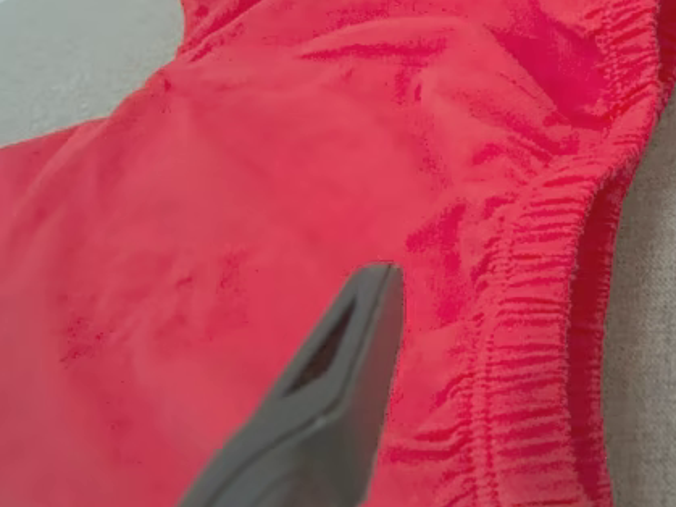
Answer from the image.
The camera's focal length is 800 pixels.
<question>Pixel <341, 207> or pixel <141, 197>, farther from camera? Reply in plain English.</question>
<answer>Pixel <141, 197> is farther.</answer>
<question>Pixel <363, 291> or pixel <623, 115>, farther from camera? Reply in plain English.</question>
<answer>Pixel <623, 115> is farther.</answer>
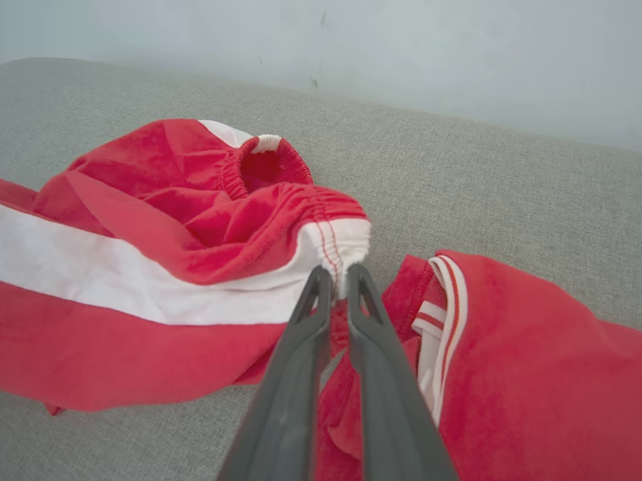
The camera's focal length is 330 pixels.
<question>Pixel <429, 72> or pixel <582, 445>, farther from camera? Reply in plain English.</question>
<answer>Pixel <429, 72> is farther.</answer>
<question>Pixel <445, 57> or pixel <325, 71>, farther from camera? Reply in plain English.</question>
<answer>Pixel <325, 71> is farther.</answer>
